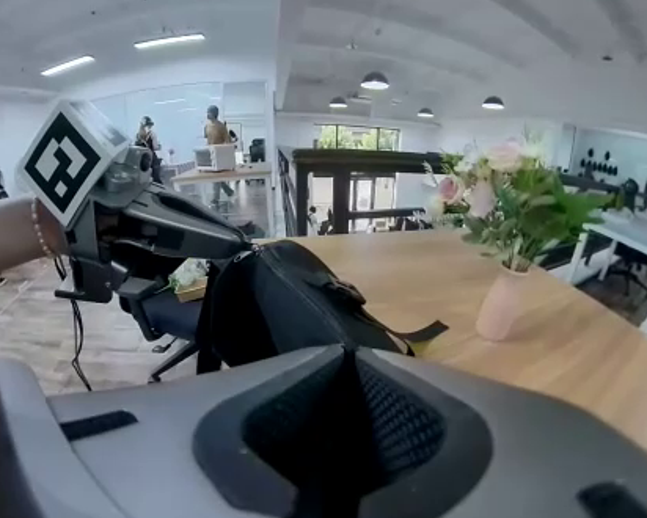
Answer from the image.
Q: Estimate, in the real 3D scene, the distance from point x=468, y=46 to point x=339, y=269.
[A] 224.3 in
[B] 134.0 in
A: [A] 224.3 in
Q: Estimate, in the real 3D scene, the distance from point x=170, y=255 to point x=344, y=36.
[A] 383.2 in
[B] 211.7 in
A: [B] 211.7 in
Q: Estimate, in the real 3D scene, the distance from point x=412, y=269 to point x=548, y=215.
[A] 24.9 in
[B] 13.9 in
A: [B] 13.9 in
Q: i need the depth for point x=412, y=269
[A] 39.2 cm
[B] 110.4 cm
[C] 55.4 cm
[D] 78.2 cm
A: [C] 55.4 cm
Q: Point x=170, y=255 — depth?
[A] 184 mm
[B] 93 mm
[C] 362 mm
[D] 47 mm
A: [A] 184 mm
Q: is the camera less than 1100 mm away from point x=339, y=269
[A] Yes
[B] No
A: [A] Yes
